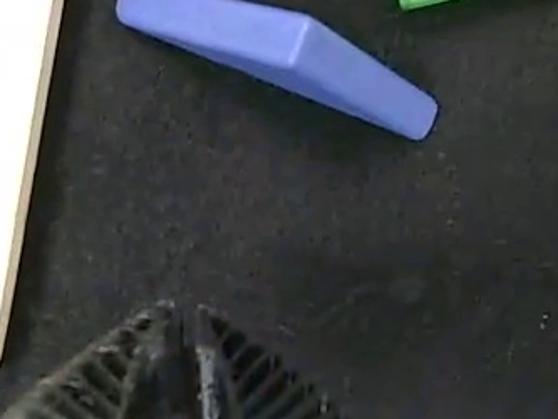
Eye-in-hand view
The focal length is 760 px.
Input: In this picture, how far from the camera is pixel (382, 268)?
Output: 16.2 cm
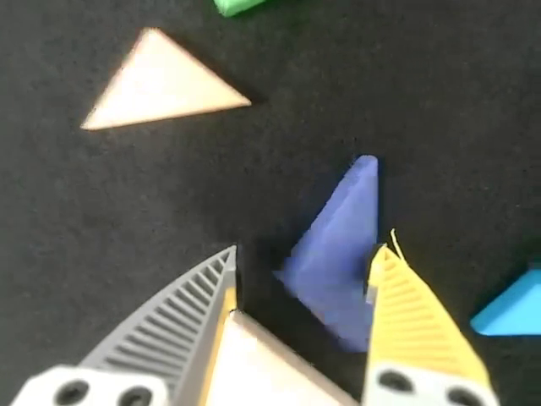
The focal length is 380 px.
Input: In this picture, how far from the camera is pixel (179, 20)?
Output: 10.5 cm
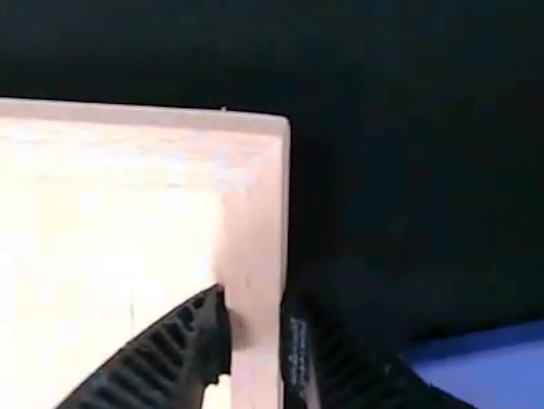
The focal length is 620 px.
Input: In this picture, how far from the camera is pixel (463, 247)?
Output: 13.2 cm
